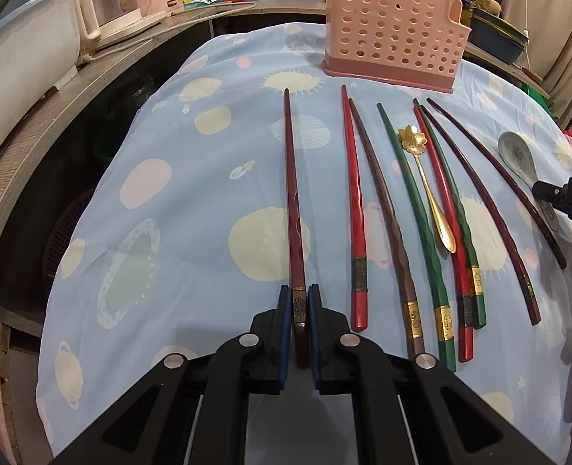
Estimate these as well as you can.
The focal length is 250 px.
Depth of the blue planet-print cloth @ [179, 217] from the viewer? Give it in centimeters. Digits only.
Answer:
15.0
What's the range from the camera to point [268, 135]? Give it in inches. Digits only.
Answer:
7.3
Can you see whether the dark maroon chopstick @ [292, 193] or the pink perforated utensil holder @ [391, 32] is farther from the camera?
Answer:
pink perforated utensil holder
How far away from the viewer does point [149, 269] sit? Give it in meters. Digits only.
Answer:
0.131
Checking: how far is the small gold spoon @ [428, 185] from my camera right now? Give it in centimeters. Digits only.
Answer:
16.1
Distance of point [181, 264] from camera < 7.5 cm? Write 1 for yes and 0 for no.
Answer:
0
